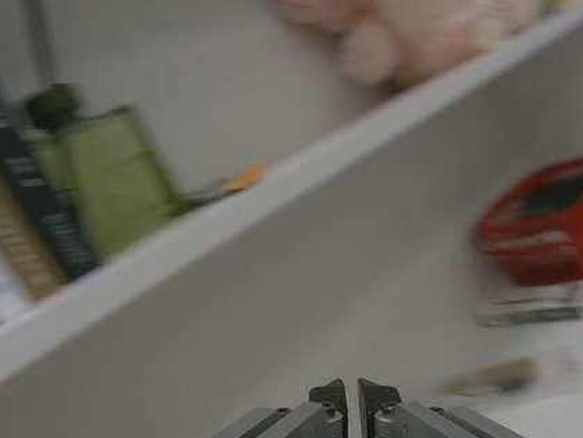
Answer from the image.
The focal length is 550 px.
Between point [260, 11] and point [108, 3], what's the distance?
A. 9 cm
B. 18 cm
B
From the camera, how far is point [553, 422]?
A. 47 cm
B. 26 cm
A
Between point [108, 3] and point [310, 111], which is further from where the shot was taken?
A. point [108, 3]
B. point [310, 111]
B
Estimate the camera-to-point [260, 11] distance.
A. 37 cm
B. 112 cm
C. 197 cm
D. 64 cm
D
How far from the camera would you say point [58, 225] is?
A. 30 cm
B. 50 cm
A
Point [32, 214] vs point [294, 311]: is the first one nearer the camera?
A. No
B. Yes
B
